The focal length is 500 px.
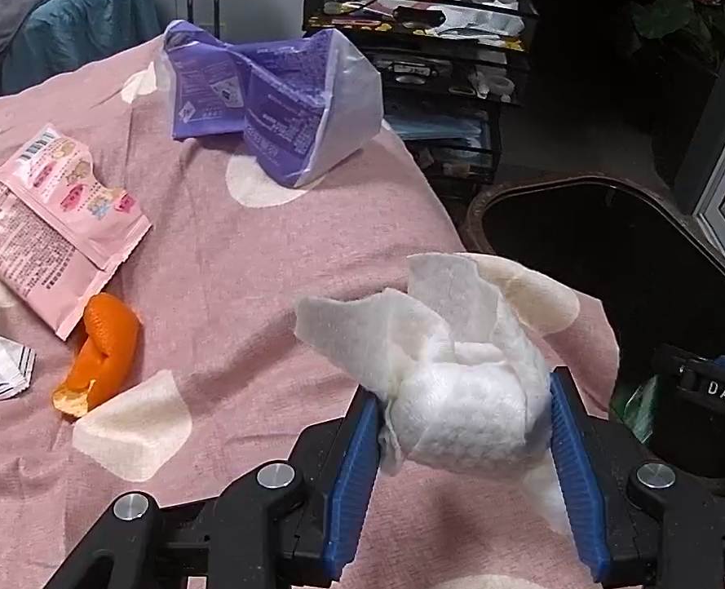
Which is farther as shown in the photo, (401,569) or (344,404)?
(344,404)

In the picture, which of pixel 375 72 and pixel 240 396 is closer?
pixel 240 396

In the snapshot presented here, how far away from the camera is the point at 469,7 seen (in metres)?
0.57

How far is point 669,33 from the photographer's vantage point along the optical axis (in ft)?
5.01

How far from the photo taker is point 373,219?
0.864 feet

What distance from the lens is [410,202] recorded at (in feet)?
0.93

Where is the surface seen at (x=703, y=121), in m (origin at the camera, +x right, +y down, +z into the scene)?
(1.118, -0.574, 1.317)

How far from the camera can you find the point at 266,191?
28.2cm

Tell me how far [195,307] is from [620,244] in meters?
0.39

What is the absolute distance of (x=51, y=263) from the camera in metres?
0.26

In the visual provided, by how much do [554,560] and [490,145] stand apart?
0.75 m

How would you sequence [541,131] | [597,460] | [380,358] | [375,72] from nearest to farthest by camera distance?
1. [597,460]
2. [380,358]
3. [375,72]
4. [541,131]

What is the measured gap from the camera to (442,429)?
0.11 m

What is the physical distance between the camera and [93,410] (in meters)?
0.21

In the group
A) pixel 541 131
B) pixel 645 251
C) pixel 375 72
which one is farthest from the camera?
pixel 541 131

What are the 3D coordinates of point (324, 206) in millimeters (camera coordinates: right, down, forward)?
(-21, -47, 272)

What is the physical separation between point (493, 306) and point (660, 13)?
208.9 centimetres

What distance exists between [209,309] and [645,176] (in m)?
1.91

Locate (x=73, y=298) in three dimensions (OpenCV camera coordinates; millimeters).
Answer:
(-171, 5, 260)

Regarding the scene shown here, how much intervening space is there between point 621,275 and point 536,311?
287 mm

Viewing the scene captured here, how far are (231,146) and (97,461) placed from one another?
20.5 cm

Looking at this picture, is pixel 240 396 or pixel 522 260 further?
pixel 522 260

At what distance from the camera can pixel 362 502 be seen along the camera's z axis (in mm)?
88
